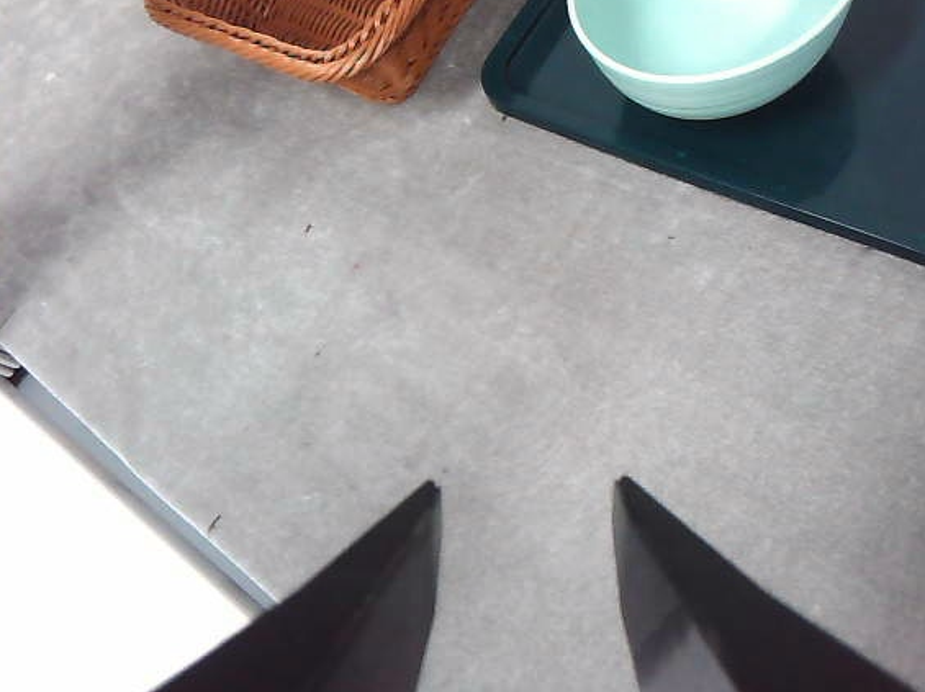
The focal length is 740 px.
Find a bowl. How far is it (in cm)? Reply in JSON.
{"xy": [701, 25], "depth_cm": 36.3}
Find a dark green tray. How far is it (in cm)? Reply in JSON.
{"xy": [897, 149], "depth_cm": 30.8}
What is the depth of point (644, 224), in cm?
33.7
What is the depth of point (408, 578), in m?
0.10
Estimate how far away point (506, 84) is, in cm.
39.3
